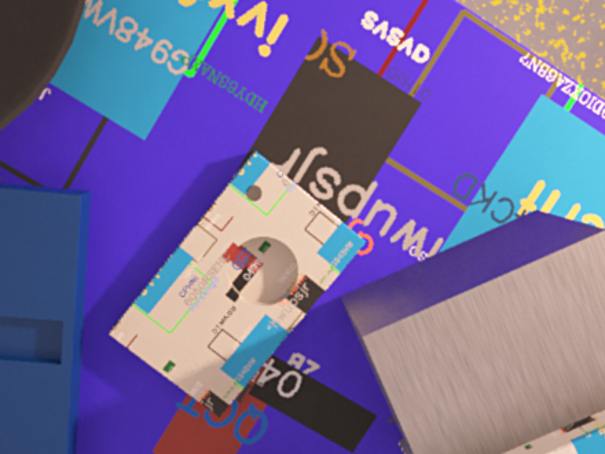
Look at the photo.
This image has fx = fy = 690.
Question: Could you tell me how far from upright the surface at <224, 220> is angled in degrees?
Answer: Approximately 90°

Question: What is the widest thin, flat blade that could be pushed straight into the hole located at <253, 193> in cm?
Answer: Approximately 0.8 centimetres

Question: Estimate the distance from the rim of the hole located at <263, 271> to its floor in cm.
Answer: Approximately 1.0 centimetres

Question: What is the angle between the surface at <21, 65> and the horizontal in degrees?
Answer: Approximately 40°

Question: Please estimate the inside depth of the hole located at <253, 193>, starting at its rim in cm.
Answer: Approximately 0.5 centimetres

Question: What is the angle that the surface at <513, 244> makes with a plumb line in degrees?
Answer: Approximately 0°

